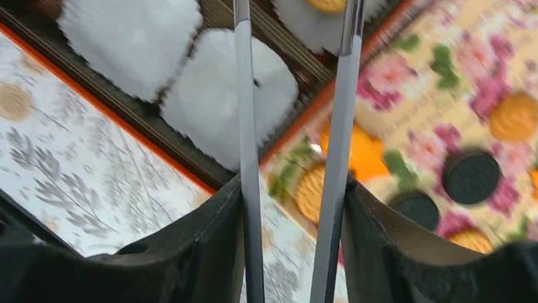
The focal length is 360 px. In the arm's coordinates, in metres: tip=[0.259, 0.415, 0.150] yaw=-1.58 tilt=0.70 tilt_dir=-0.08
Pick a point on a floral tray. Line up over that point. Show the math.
Floral tray: pixel (533, 28)
Where the gripper would land: (287, 138)
Error right in the picture ≈ 0.192 m
Error up in the picture ≈ 0.075 m
Picture right, in the arm's axes = (cos(yaw), sin(yaw)) = (cos(-1.58), sin(-1.58)) = (-0.009, -1.000)
Picture up, in the arm's axes = (-sin(yaw), cos(yaw)) = (1.000, -0.009)
Move = error right × picture right + error up × picture up = 0.192 × (-0.009, -1.000) + 0.075 × (1.000, -0.009) = (0.073, -0.193) m
Target = tip + move = (0.259, 0.415) + (0.073, -0.193) = (0.332, 0.222) m
Length of the move = √(0.073² + (-0.193)²) = 0.206 m
Lined up before moving (within 0.02 m)? 0.206 ≥ 0.02, so no
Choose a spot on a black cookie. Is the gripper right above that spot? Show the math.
Black cookie: pixel (471, 175)
Where the gripper would land: (287, 138)
Error right in the picture ≈ 0.146 m
Error up in the picture ≈ -0.039 m
Picture right, in the arm's axes = (cos(yaw), sin(yaw)) = (cos(-1.58), sin(-1.58)) = (-0.009, -1.000)
Picture up, in the arm's axes = (-sin(yaw), cos(yaw)) = (1.000, -0.009)
Move = error right × picture right + error up × picture up = 0.146 × (-0.009, -1.000) + (-0.039) × (1.000, -0.009) = (-0.040, -0.146) m
Target = tip + move = (0.259, 0.415) + (-0.040, -0.146) = (0.219, 0.269) m
Length of the move = √((-0.040)² + (-0.146)²) = 0.151 m
Lined up (within 0.02 m)? 0.151 ≥ 0.02, so no
